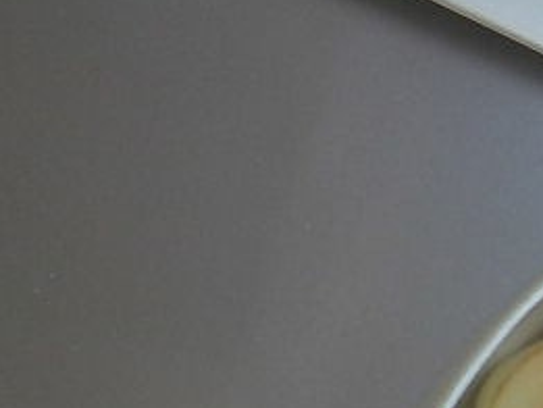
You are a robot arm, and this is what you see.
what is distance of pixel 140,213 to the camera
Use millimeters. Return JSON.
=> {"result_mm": 324}
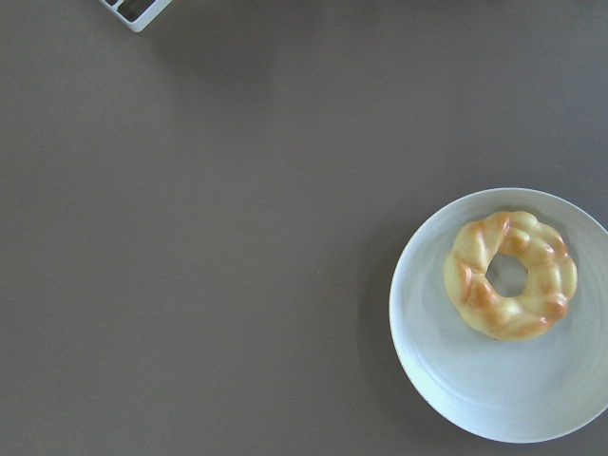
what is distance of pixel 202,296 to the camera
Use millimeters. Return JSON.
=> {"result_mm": 369}
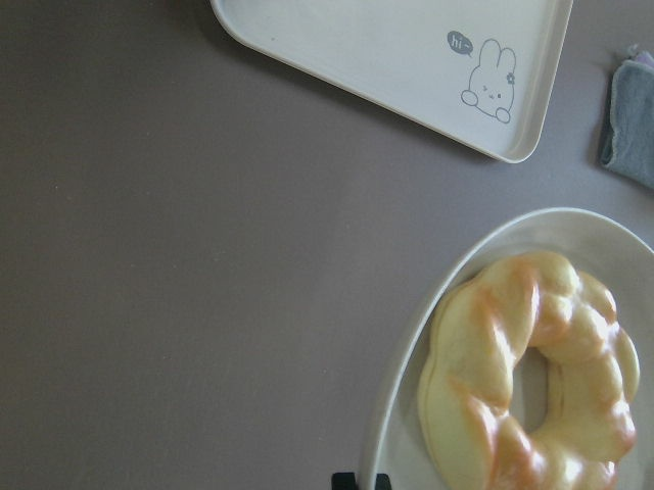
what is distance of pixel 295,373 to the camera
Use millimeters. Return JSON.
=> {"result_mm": 352}
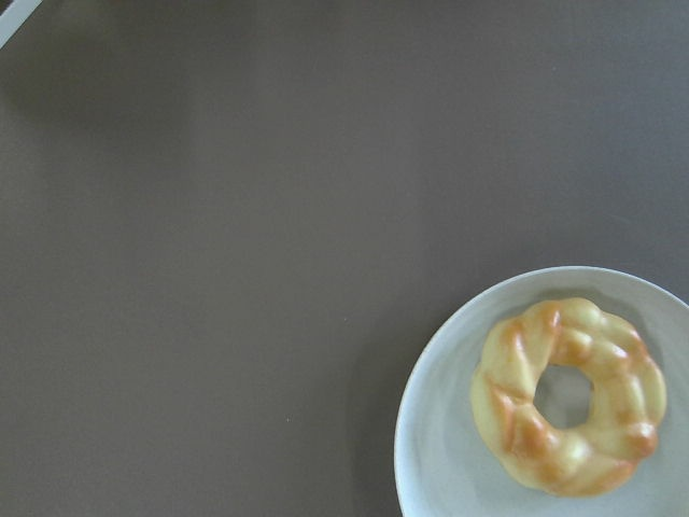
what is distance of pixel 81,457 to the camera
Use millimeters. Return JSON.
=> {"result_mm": 274}
